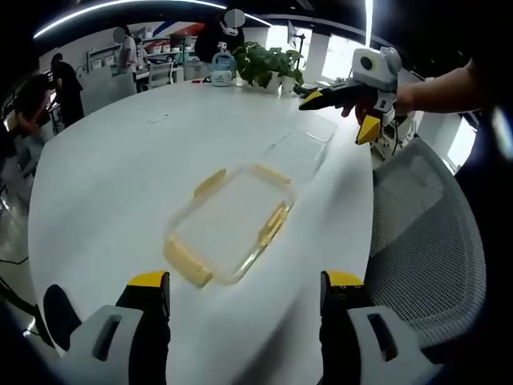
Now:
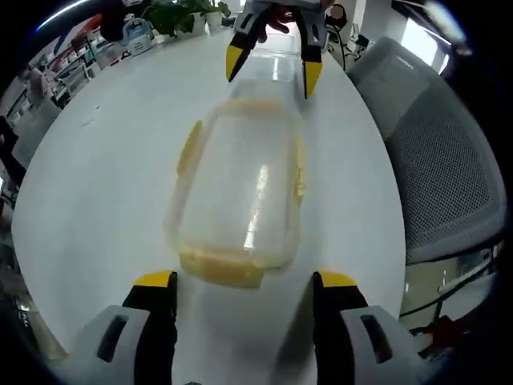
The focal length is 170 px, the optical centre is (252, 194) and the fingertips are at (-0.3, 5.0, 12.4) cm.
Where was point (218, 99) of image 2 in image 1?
[251, 158]
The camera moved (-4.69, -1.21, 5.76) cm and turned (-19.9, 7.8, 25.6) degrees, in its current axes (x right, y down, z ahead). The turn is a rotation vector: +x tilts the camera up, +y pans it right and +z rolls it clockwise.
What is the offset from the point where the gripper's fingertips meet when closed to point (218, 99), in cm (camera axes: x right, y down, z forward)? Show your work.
Match in image 1: (251, 158)
Lens distortion: too large to triangulate
Estimated depth ~ 21.5 cm
Right of the camera ~ -5.0 cm
Down from the camera ~ -13.7 cm
Offset = (right, down, depth) - fingertips = (-5.0, -13.7, 21.5) - (-0.3, 5.0, 12.4) = (-4.7, -18.7, 9.1) cm
Between the fingers? no
